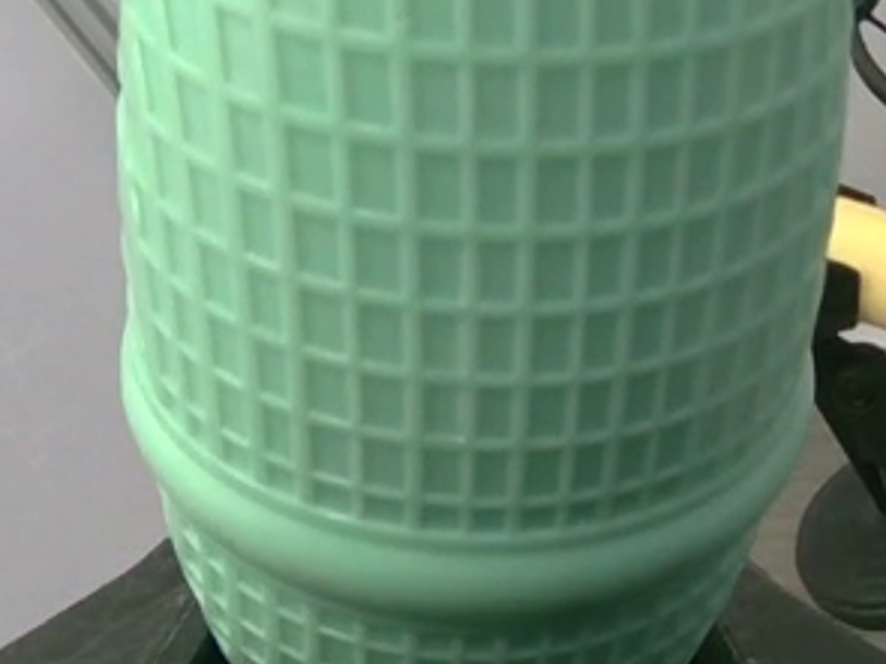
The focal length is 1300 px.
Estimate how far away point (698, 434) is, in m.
0.073
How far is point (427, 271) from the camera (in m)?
0.062
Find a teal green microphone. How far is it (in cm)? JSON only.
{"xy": [488, 7], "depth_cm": 5.5}
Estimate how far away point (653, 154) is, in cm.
6.0
